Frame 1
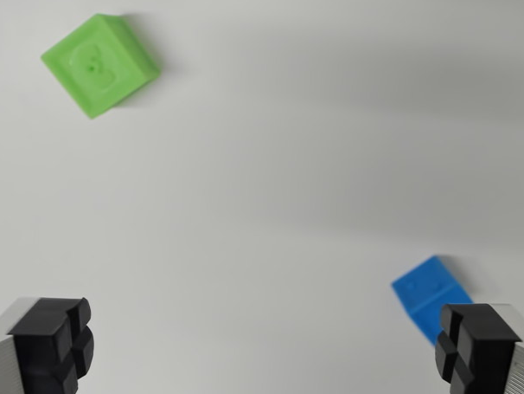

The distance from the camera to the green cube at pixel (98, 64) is 33 centimeters.
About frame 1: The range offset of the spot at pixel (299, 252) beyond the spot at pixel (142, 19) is 7 centimeters.
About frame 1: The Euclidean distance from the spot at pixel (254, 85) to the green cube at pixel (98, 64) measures 12 centimeters.
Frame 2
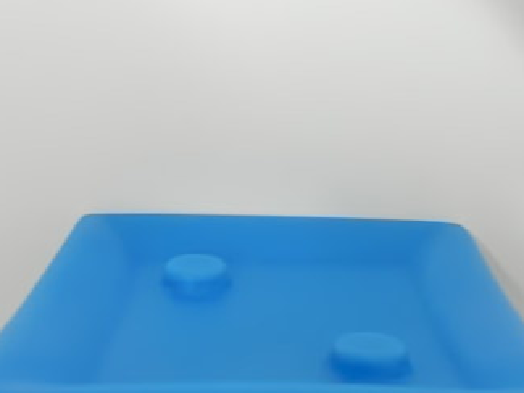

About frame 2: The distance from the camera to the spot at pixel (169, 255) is 10 centimeters.
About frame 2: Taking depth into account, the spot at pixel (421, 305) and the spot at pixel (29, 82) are 6 centimeters apart.
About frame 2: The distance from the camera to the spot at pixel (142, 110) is 11 centimeters.
